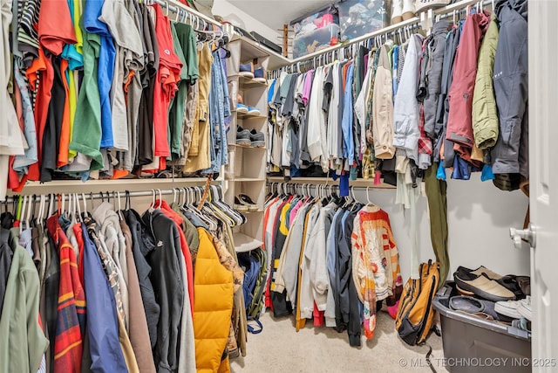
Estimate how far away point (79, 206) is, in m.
1.228
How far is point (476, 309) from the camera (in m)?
1.525
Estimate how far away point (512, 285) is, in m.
1.612
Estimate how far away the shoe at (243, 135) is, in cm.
190.1
